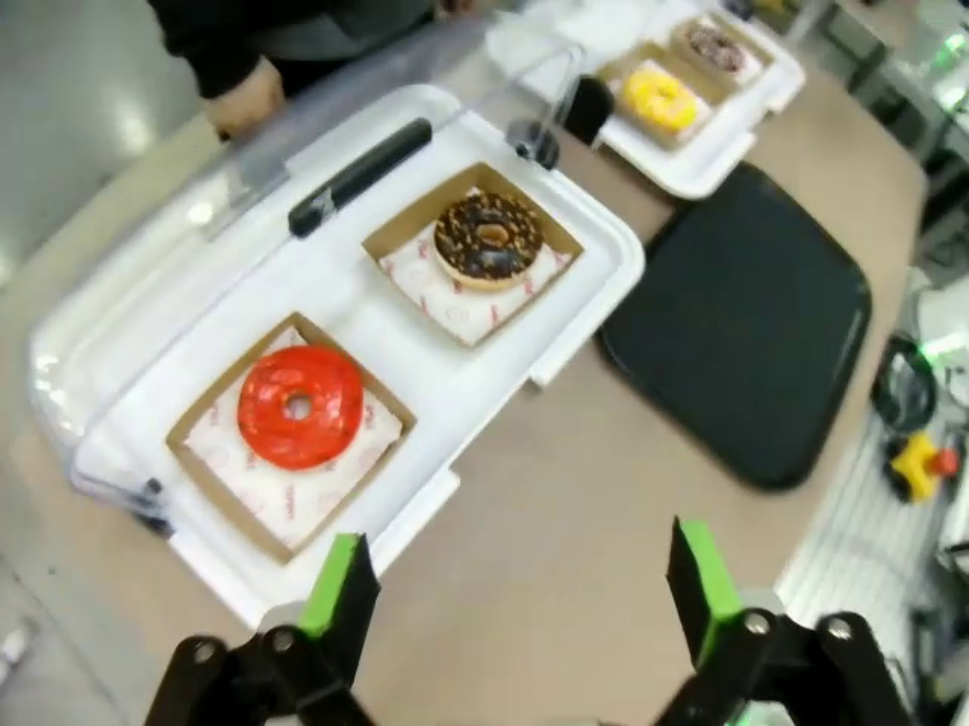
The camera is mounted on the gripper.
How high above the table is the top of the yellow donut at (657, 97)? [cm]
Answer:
About 3.9 cm
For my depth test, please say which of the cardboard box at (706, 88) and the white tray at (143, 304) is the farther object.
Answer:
The cardboard box
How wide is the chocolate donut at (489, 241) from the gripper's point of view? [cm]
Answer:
About 8.9 cm
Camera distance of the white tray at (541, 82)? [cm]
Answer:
About 40.3 cm
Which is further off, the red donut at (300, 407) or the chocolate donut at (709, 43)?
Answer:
The chocolate donut
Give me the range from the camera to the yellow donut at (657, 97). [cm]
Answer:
About 54.9 cm
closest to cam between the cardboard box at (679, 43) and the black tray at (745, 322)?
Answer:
The black tray
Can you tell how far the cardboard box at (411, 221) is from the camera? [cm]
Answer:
About 45.6 cm
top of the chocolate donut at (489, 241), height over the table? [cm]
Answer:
About 4.0 cm
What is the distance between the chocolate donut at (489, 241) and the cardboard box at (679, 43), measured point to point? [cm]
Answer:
About 44.4 cm
